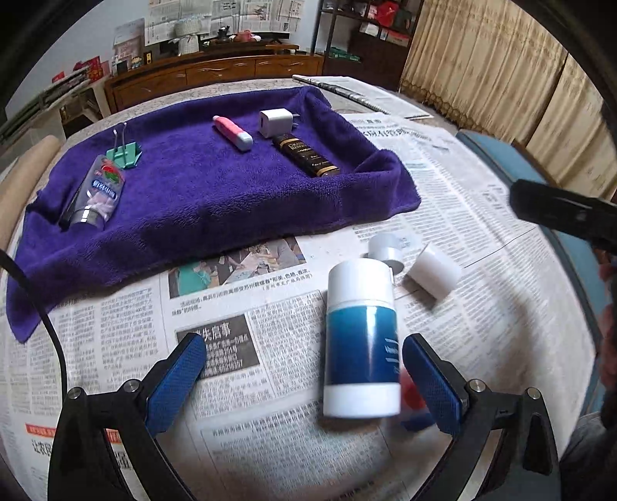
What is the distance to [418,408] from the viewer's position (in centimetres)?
10.6

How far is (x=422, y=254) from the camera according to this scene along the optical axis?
0.135 meters

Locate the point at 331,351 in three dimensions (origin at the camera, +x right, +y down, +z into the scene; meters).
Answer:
(0.012, 0.036, 0.099)

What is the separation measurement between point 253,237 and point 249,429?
10.9 cm

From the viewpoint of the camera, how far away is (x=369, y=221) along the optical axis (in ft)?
0.577

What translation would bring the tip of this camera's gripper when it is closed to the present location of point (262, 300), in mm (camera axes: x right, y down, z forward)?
(-24, -16, 1)

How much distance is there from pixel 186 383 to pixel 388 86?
116.98 inches

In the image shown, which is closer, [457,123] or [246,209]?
[246,209]

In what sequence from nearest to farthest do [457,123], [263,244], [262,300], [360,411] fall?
[360,411] → [262,300] → [263,244] → [457,123]

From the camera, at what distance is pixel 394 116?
317 mm

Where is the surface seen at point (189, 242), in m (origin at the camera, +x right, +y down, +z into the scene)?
(-0.066, -0.015, 0.125)

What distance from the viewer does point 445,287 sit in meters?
0.130

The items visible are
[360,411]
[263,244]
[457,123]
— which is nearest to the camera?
[360,411]

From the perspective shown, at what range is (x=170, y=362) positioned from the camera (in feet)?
0.261

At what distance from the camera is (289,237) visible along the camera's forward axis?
157 millimetres

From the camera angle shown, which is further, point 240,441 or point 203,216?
point 203,216

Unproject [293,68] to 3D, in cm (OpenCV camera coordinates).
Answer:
(-9.2, -168.6, 147.0)

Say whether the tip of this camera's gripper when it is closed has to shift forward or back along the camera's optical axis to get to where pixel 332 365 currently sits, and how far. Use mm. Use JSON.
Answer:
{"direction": "back", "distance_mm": 36}

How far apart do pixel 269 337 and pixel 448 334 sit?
0.382 feet

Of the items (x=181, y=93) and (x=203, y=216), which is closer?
(x=203, y=216)

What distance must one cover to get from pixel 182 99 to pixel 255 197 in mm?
373

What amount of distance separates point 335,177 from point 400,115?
1.055 ft

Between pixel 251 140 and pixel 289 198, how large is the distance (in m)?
0.105

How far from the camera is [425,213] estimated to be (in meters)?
0.194

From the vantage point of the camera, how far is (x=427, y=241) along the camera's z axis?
17.5cm

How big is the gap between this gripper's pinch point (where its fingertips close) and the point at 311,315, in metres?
0.009

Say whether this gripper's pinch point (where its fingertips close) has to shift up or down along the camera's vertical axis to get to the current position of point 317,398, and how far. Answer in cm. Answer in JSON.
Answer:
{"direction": "down", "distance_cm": 3.1}
